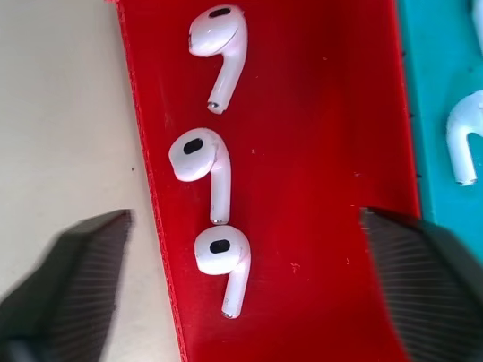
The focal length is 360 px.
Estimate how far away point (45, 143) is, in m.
0.125
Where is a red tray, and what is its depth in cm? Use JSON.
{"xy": [330, 163], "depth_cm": 12.5}
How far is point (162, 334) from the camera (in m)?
0.129
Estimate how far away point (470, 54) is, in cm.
11.9
